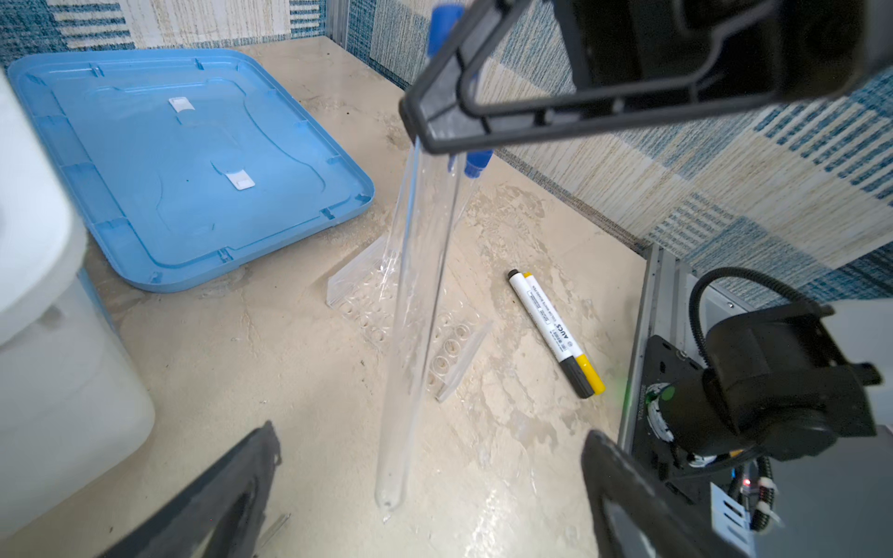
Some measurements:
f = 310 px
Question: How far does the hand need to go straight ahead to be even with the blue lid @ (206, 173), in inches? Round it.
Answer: approx. 11 in

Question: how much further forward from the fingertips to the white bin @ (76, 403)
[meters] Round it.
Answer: approx. 0.03 m

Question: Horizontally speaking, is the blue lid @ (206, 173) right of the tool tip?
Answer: no

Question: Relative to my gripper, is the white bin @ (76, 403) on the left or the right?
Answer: left

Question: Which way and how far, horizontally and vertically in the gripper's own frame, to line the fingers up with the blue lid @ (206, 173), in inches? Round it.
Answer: left 9 in, then up 1 in

